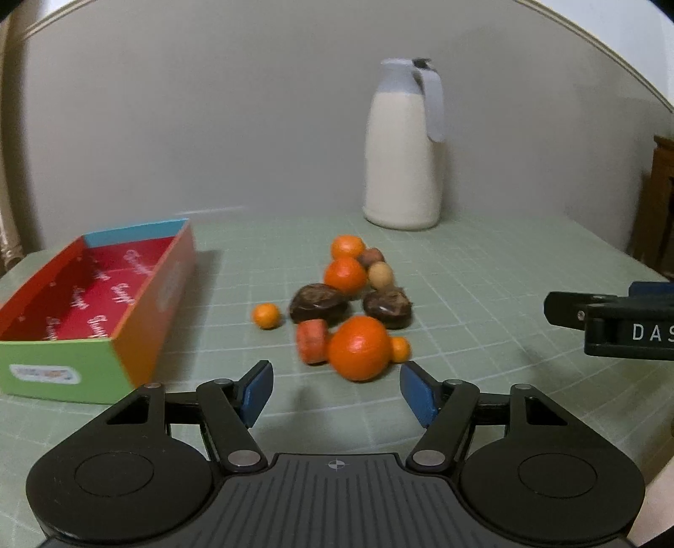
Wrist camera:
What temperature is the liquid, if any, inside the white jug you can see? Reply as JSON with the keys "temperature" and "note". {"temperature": null, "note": "I can't tell the temperature from a photo."}
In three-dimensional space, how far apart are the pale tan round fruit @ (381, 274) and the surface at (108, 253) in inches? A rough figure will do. approximately 13 in
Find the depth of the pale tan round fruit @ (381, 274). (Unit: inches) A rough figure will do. approximately 12 in
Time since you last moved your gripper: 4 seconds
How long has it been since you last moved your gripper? It has been 4 seconds since I last moved my gripper.
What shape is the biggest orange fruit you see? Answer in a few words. Round, like a ball
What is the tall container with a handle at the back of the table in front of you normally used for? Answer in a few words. Holding and pouring drinks
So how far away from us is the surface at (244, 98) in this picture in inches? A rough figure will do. approximately 17 in
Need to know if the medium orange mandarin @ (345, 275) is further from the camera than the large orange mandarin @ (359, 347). yes
